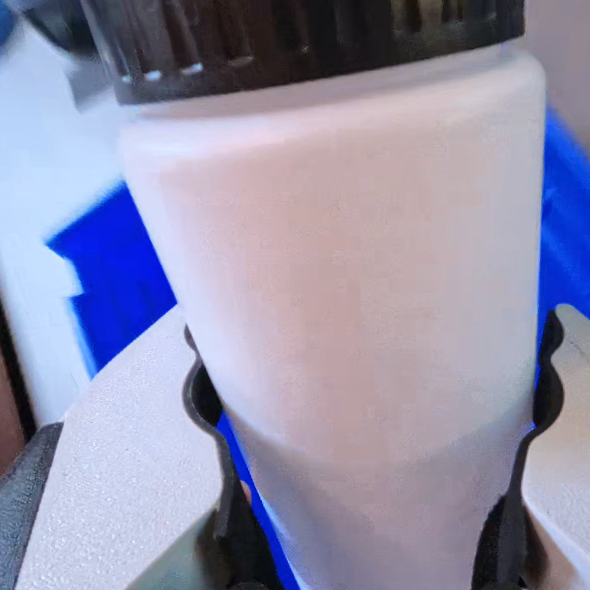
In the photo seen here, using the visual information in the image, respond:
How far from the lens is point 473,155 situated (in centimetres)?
6.4

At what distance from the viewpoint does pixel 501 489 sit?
0.306 feet

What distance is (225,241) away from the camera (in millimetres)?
72

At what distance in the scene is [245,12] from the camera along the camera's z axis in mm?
60

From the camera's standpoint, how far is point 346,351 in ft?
0.243

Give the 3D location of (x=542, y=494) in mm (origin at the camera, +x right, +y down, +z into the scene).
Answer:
(37, 30, 64)

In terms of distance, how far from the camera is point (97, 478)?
0.260ft

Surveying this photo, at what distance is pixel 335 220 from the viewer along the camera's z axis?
6.5cm

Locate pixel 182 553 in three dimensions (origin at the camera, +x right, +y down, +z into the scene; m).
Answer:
(-0.015, 0.035, 0.066)

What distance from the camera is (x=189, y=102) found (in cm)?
6.9

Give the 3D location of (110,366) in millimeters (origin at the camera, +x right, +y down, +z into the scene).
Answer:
(-36, 16, 106)

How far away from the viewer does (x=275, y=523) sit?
0.360 feet
